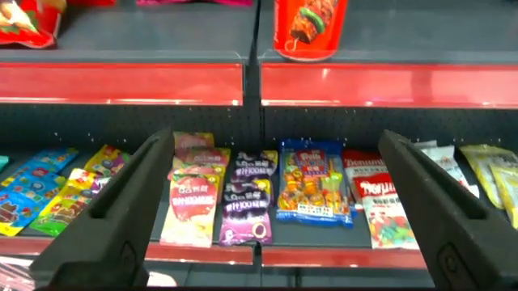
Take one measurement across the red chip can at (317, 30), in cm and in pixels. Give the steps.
Real size ≈ 6.1 cm
Opposite edges: (274, 30), (341, 30)
Size in pixels = 341 - 274 = 67 px
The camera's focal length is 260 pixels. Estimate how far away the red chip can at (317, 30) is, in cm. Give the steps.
Distance from the camera = focal length * real size / size in pixels = 260 * 6.1 / 67 = 23.7 cm
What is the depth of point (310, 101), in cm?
25.6
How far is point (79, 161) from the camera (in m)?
0.714
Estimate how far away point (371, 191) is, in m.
0.587
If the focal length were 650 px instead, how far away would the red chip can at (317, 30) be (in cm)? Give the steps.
Distance from the camera = focal length * real size / size in pixels = 650 * 6.1 / 67 = 59.2 cm
